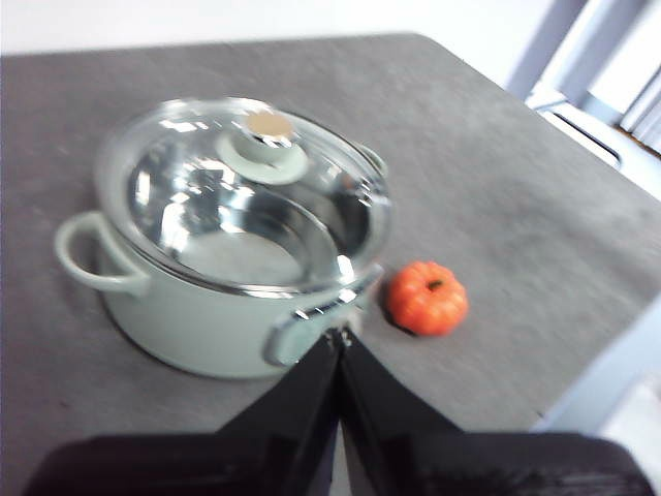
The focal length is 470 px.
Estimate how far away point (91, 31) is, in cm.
72.2
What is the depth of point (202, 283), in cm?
31.8
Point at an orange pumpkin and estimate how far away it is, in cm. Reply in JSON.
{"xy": [428, 302], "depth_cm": 47.8}
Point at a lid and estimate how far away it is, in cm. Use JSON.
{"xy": [242, 196], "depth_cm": 50.5}
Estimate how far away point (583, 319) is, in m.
0.59
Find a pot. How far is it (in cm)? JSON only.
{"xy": [240, 226], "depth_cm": 52.7}
